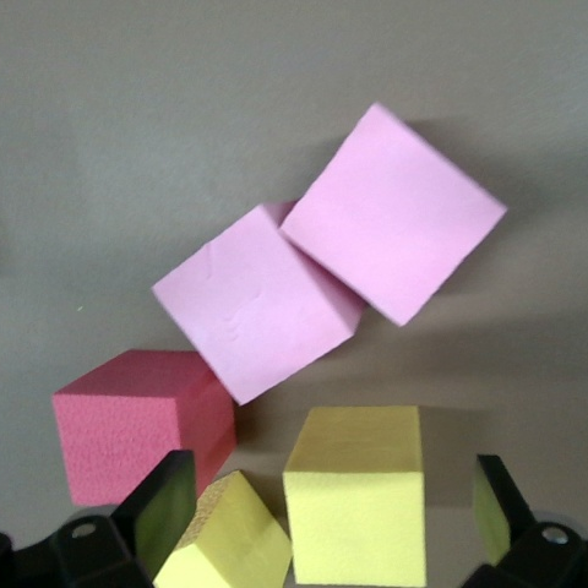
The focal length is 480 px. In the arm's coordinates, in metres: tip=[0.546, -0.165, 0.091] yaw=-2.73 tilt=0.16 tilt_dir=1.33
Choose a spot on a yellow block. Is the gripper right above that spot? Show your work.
Yellow block: pixel (355, 490)
Going straight down, the gripper lands at: (364, 373)
Gap right in the image ~ 0.002 m
Gap up in the image ~ -0.029 m
Image right, in the arm's axes = (cos(yaw), sin(yaw)) = (cos(-2.73), sin(-2.73)) = (-0.916, -0.400)
Image up, in the arm's axes = (-sin(yaw), cos(yaw)) = (0.400, -0.916)
Move = gap right * image right + gap up * image up = 0.002 * (-0.916, -0.400) + (-0.029) * (0.400, -0.916) = (-0.013, 0.026) m
Goal = tip + move = (0.546, -0.165) + (-0.013, 0.026) = (0.533, -0.139) m
Distance to move = sqrt((-0.013)**2 + 0.026**2) = 0.029 m
Lined up (within 0.02 m)? 0.029 >= 0.02, so no
